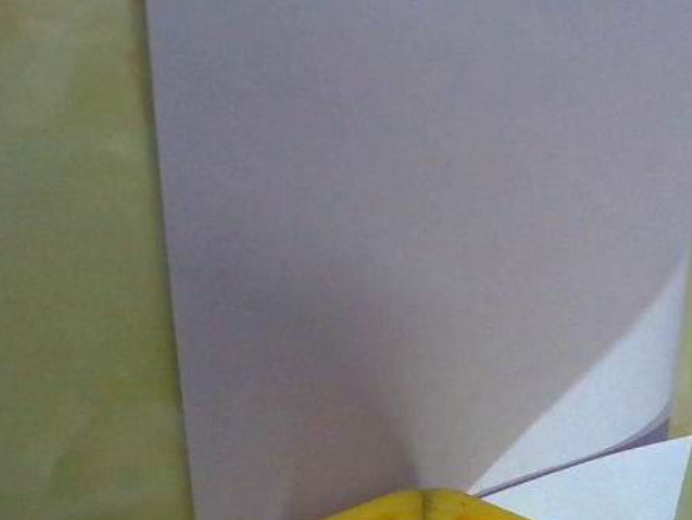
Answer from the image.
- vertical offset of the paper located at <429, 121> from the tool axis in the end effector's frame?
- up by 2 inches
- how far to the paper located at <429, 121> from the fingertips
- 2 inches
